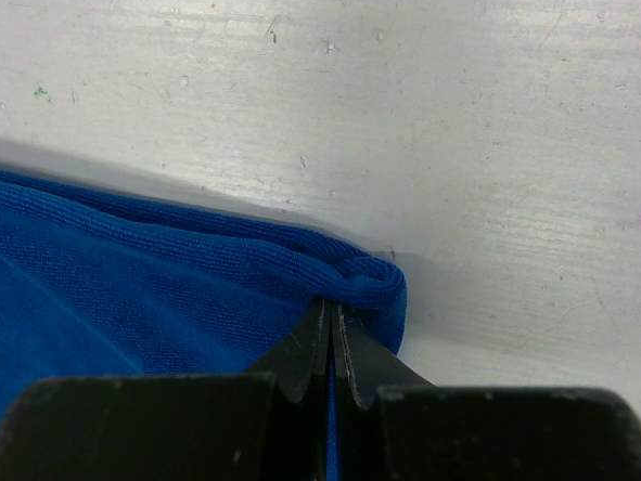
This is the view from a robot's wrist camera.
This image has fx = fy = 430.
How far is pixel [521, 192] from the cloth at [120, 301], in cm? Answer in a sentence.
Between pixel [521, 192] and the cloth at [120, 301], the distance is 14.6 centimeters.

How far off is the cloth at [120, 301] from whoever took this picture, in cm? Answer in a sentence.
From the lens, the cloth at [120, 301] is about 16.3 centimeters away.

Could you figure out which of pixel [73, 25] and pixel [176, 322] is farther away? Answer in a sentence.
Comparing how far pixel [73, 25] and pixel [176, 322] are from the camera, the farther is pixel [176, 322].

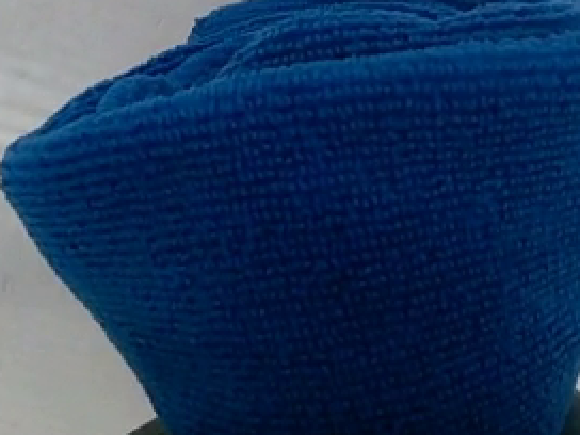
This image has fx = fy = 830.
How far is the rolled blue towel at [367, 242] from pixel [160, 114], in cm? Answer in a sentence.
Between the rolled blue towel at [367, 242] and pixel [160, 114], the distance is 2.3 centimeters.

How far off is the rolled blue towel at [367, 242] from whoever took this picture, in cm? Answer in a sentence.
From the lens, the rolled blue towel at [367, 242] is about 8.1 centimeters away.

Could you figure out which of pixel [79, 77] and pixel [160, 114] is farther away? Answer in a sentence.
Comparing how far pixel [79, 77] and pixel [160, 114] are from the camera, the farther is pixel [79, 77].

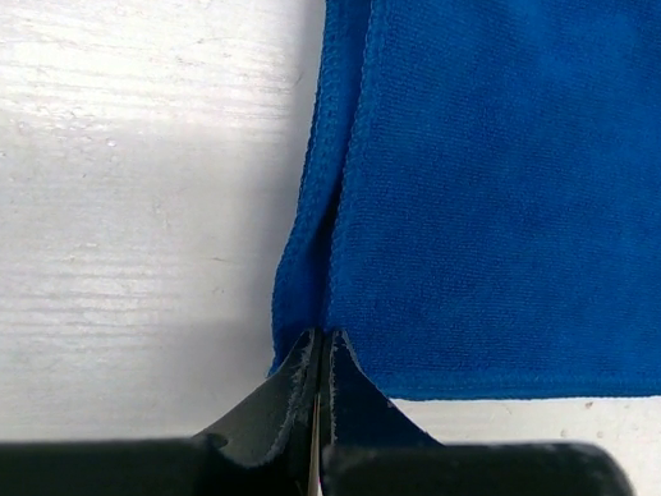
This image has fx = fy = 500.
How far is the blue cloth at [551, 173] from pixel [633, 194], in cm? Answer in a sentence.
Between the blue cloth at [551, 173] and pixel [633, 194], the distance is 3.6 centimeters.

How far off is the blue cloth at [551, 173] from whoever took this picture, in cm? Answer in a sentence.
From the lens, the blue cloth at [551, 173] is about 16.5 centimeters away.

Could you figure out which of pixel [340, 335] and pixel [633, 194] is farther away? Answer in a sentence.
Comparing how far pixel [340, 335] and pixel [633, 194] are from the camera, the farther is pixel [633, 194].

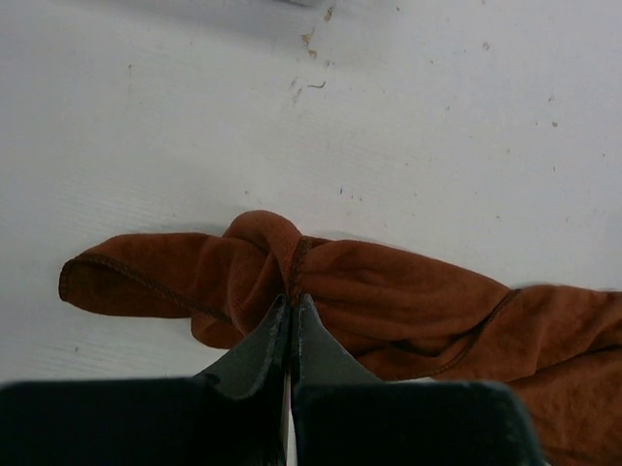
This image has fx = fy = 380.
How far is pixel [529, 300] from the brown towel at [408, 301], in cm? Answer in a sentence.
Between pixel [529, 300] and the brown towel at [408, 301], the distance is 12.9 centimeters.

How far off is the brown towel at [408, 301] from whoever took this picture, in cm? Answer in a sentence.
From the lens, the brown towel at [408, 301] is about 30.6 centimeters away.

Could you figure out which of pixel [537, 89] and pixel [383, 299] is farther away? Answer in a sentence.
Comparing how far pixel [537, 89] and pixel [383, 299] are from the camera, the farther is pixel [537, 89].

